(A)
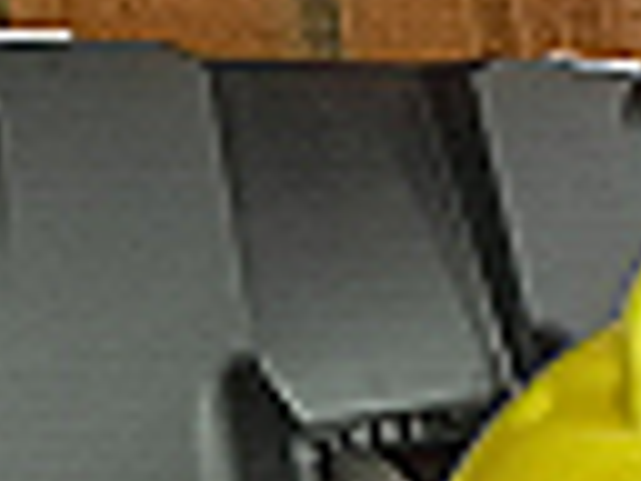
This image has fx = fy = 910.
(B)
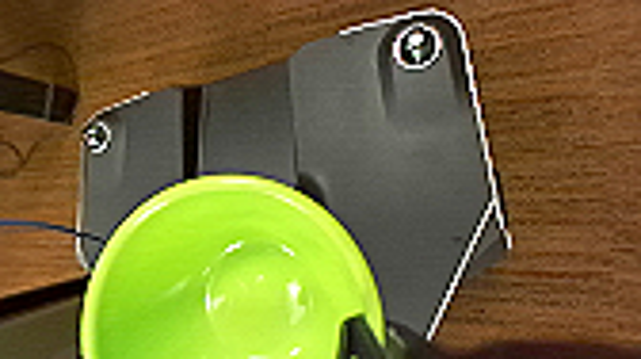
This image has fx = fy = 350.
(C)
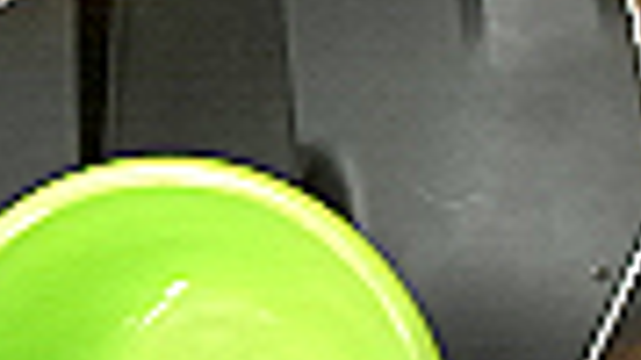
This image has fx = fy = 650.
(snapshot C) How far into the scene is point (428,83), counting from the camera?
42.8cm
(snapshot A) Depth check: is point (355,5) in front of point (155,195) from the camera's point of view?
No
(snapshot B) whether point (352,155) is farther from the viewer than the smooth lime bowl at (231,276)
Yes
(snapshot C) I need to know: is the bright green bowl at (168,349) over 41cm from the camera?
No
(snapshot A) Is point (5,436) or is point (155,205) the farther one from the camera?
Point (155,205)
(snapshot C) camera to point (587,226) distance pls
38.1cm
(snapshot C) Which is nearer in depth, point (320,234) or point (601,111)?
Point (320,234)
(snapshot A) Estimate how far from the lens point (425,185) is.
62.4cm
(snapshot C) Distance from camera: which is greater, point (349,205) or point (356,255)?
Point (349,205)
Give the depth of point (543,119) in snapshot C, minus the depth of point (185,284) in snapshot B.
23.8cm
